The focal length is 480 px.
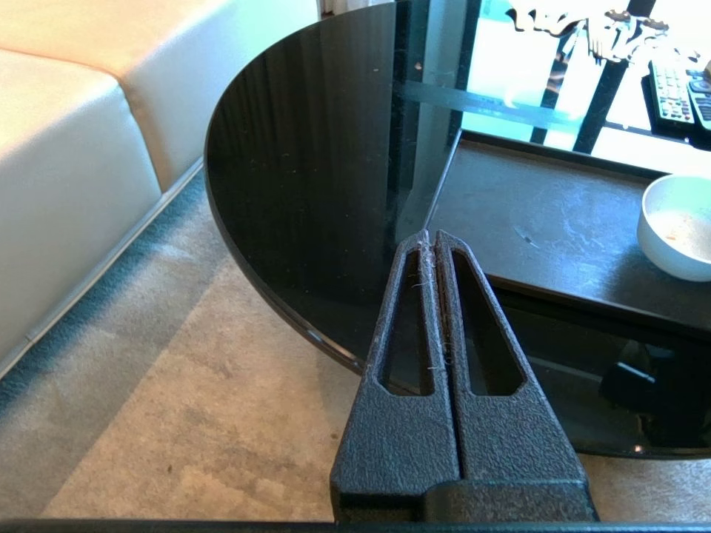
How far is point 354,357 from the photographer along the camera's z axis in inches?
15.64

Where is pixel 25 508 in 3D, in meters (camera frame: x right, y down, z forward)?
(-0.500, 0.368, 0.764)

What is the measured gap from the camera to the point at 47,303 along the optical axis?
808 mm

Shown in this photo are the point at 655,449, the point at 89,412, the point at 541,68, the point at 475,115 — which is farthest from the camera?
the point at 89,412

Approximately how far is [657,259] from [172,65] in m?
0.87

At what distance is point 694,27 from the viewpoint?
90.1cm

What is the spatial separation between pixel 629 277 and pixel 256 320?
0.70m

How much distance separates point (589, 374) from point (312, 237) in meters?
0.29

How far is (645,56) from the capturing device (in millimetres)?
810

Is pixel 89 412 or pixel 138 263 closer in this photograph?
pixel 89 412

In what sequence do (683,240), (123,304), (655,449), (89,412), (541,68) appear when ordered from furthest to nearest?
(123,304)
(89,412)
(541,68)
(683,240)
(655,449)

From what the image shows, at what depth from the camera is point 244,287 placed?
1.03 metres

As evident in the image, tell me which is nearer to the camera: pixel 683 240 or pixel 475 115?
pixel 683 240

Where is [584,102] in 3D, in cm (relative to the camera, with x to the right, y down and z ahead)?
(34.5, -24.7, 70.8)

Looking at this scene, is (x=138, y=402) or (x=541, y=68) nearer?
(x=541, y=68)

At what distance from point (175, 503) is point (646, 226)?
0.74 metres

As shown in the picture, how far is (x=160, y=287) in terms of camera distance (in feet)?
3.39

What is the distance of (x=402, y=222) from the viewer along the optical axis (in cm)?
52.1

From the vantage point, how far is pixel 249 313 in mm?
983

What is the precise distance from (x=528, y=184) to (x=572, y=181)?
2.17 inches

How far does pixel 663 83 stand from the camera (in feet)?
2.34

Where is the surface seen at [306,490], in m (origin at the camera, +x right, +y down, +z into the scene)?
(-0.074, 0.346, 0.748)

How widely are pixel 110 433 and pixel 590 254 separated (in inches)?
31.09
